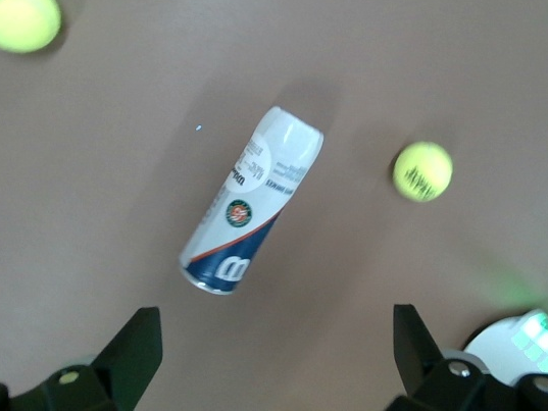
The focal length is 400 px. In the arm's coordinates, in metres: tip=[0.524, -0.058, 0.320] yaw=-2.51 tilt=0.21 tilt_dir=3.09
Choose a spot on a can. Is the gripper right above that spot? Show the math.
Can: pixel (277, 158)
Where the gripper would land: (249, 164)
Gap right in the picture ≈ 0.028 m
Gap up in the picture ≈ 0.007 m
Picture right, in the arm's axes = (cos(yaw), sin(yaw)) = (cos(-2.51), sin(-2.51)) = (-0.807, -0.590)
Picture up, in the arm's axes = (-sin(yaw), cos(yaw)) = (0.590, -0.807)
Move = gap right · picture right + gap up · picture up = 0.028 · (-0.807, -0.590) + 0.007 · (0.590, -0.807) = (-0.018, -0.022) m
New position = tip + move = (0.524, -0.058) + (-0.018, -0.022) = (0.506, -0.080) m
Length of the move = √((-0.018)² + (-0.022)²) = 0.028 m
Lined up (within 0.02 m)? 0.028 ≥ 0.02, so no
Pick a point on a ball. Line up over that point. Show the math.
Ball: pixel (16, 10)
Where the gripper would land: (249, 164)
Gap right in the picture ≈ -0.200 m
Gap up in the picture ≈ 0.151 m
Picture right, in the arm's axes = (cos(yaw), sin(yaw)) = (cos(-2.51), sin(-2.51)) = (-0.807, -0.590)
Picture up, in the arm's axes = (-sin(yaw), cos(yaw)) = (0.590, -0.807)
Move = gap right · picture right + gap up · picture up = -0.200 · (-0.807, -0.590) + 0.151 · (0.590, -0.807) = (0.250, -0.004) m
New position = tip + move = (0.524, -0.058) + (0.250, -0.004) = (0.774, -0.062) m
Length of the move = √(0.250² + (-0.004)²) = 0.250 m
Lined up already (within 0.02 m)? 0.250 ≥ 0.02, so no
